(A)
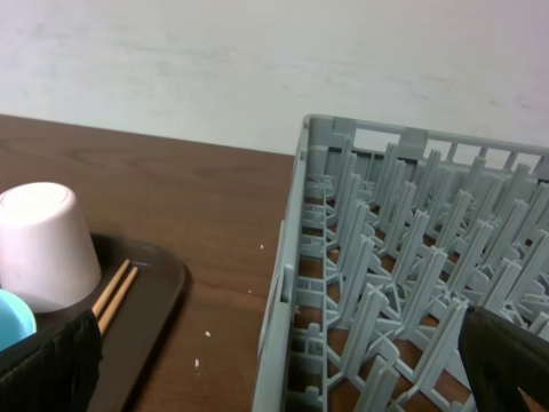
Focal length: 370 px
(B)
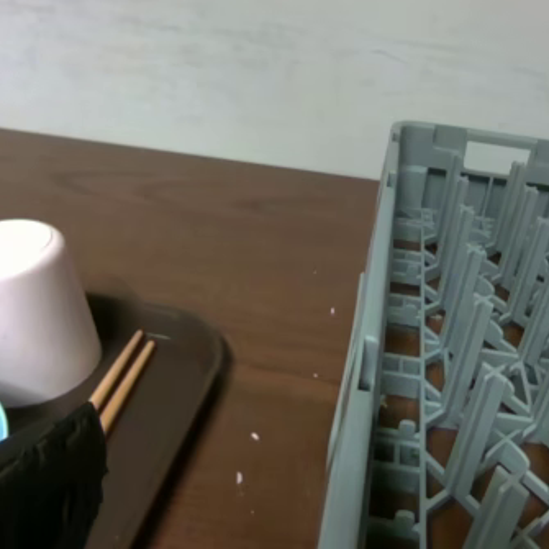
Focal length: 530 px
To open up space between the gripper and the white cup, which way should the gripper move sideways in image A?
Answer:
right
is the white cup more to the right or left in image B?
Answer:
left
